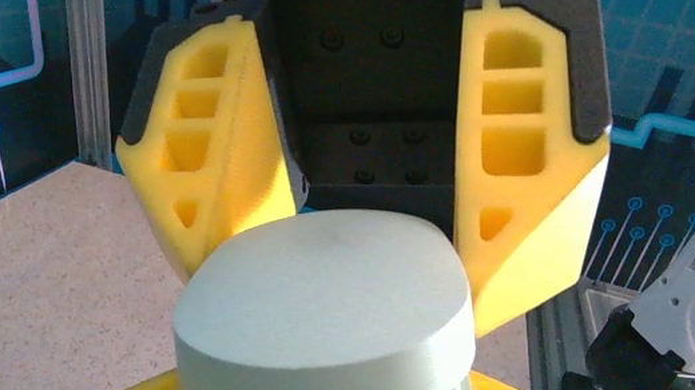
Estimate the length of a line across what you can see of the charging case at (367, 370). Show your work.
Actual size ~ 3.5 cm
Edge pixels: (181, 370), (469, 370)
Size in pixels = 469 - 181 = 288 px
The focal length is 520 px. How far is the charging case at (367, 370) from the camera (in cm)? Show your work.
Distance from the camera = focal length * actual size / size in pixels = 520 * 3.5 / 288 = 6.3 cm
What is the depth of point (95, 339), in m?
0.509
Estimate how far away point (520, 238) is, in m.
0.081
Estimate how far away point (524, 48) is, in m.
0.101
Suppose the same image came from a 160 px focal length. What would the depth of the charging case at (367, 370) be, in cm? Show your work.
Distance from the camera = focal length * actual size / size in pixels = 160 * 3.5 / 288 = 1.9 cm
